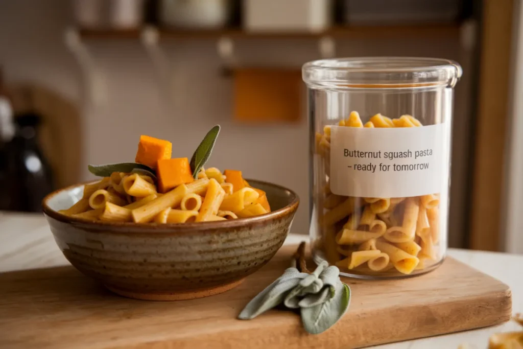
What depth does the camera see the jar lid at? Roughly 0.62m
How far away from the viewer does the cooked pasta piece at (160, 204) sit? Roughly 0.57m
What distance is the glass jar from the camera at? Roughly 0.61m
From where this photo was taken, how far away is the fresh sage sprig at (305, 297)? Roughly 0.57m
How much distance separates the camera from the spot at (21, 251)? Roughly 0.75m
